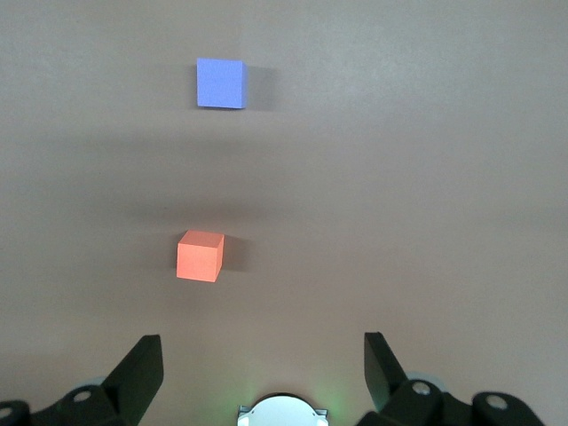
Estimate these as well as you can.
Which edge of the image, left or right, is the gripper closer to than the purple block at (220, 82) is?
right
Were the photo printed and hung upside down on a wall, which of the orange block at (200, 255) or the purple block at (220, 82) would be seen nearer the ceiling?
the orange block
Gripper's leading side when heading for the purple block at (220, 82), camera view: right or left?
left
